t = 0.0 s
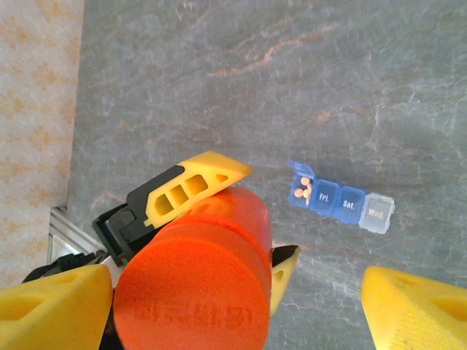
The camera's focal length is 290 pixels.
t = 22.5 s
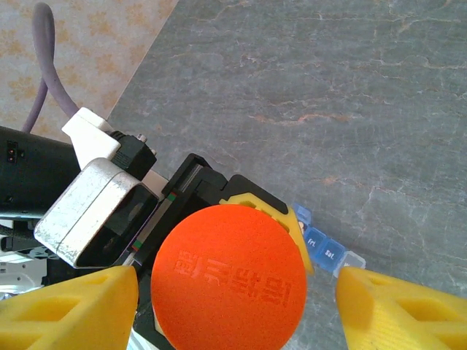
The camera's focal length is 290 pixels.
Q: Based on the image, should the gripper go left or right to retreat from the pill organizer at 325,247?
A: left
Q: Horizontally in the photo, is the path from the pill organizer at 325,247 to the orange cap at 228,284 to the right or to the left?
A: left
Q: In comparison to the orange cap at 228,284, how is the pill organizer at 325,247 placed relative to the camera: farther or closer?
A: farther
